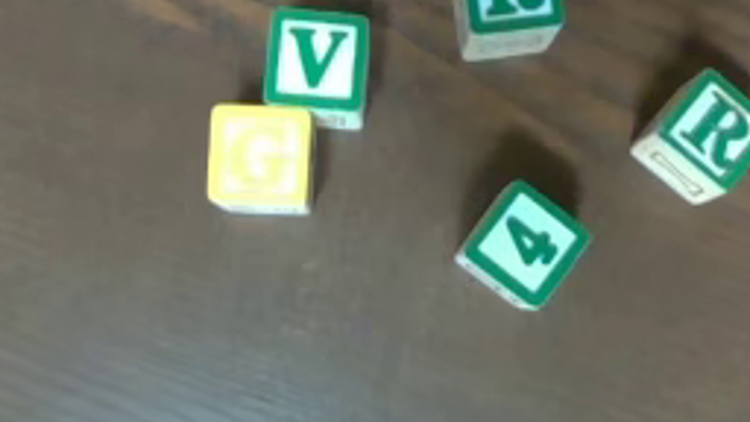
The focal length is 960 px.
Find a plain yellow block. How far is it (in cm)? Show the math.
Pixel: (259, 183)
Endpoints: (260, 106), (260, 212)
Apparent size = 212 - 106 = 106 px
Physical size ~ 3.2 cm
Depth = focal length * physical size / apparent size = 960 * 3.2 / 106 = 29.0 cm
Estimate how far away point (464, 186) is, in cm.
32.5
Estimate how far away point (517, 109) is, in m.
0.33
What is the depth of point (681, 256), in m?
0.33
